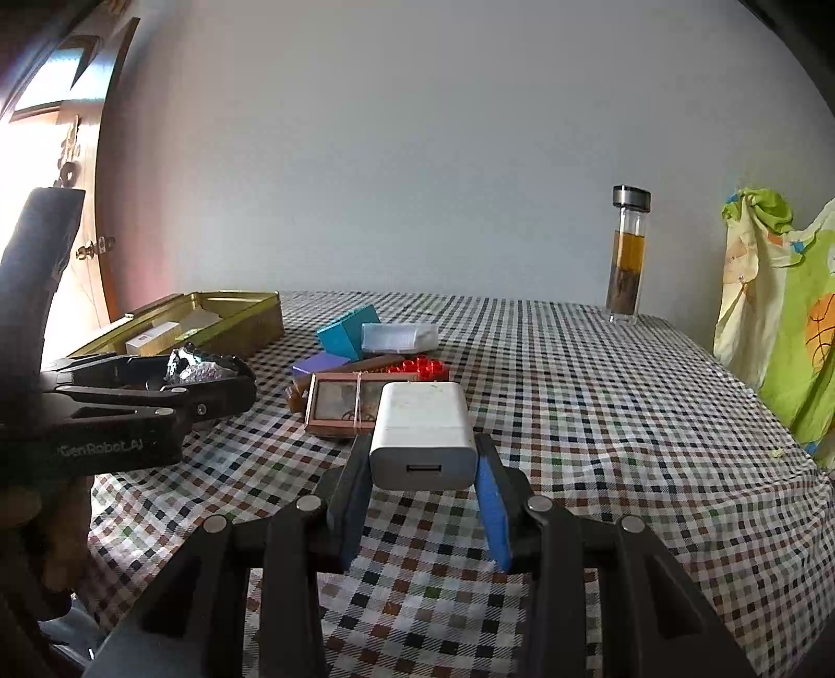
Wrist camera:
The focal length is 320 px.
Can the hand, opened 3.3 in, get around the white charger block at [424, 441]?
yes
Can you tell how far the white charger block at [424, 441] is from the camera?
103 mm
